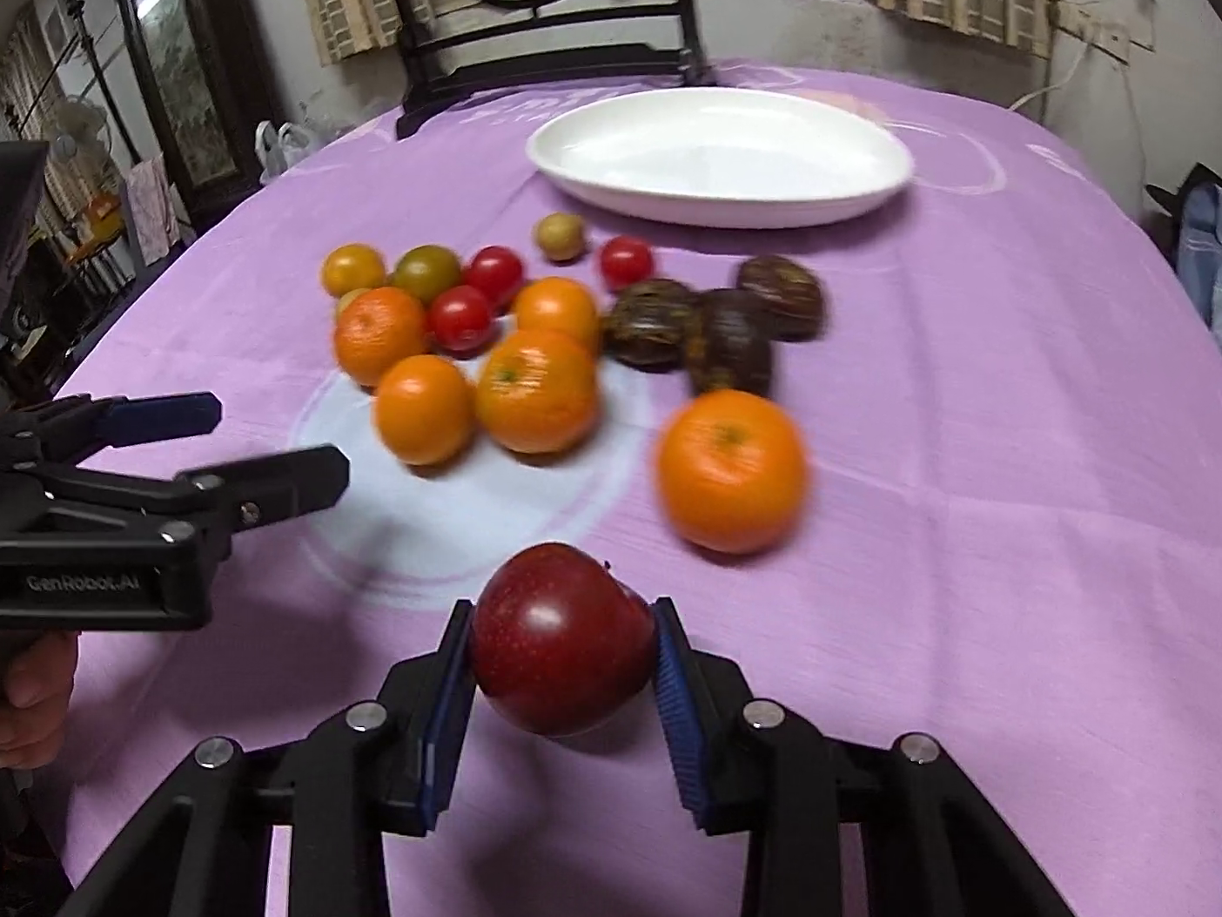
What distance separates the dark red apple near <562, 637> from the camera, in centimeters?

The dark red apple near <562, 637> sits 9.4cm from the camera.

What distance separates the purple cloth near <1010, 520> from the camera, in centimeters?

The purple cloth near <1010, 520> sits 13.2cm from the camera.

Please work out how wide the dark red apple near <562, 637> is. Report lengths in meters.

The true width of the dark red apple near <562, 637> is 0.036m.

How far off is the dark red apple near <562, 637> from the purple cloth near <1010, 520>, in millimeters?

The estimated distance from the dark red apple near <562, 637> to the purple cloth near <1010, 520> is 152mm.

